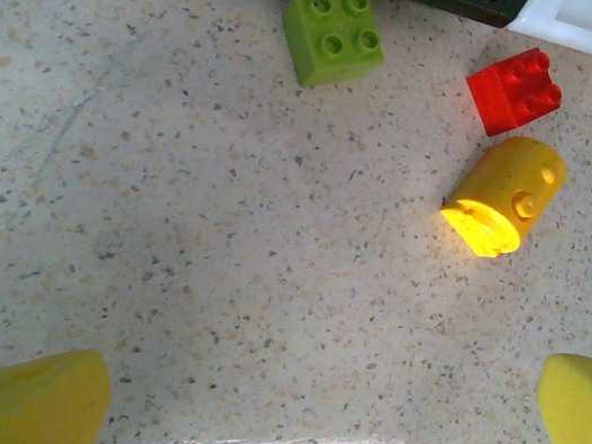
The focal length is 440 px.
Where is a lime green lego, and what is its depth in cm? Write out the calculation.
Pixel: (334, 41)
Endpoints: (289, 43), (374, 25)
Apparent size = sqrt((374 - 289)**2 + (43 - 25)**2) = 87 px
Physical size ~ 3.5 cm
Distance = focal length * physical size / apparent size = 440 * 3.5 / 87 = 17.7 cm
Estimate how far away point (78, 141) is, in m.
0.154
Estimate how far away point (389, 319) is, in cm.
19.2
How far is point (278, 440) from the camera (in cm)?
17.1
